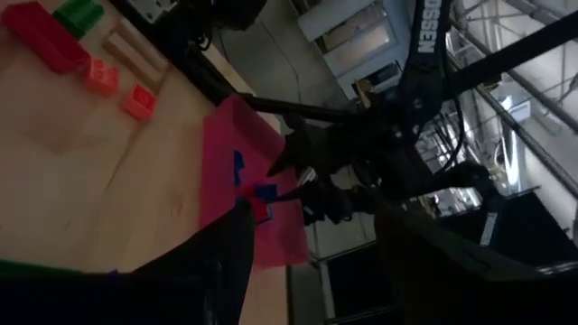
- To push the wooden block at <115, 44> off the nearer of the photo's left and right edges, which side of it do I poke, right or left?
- right
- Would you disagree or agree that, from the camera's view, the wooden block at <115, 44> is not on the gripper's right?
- agree
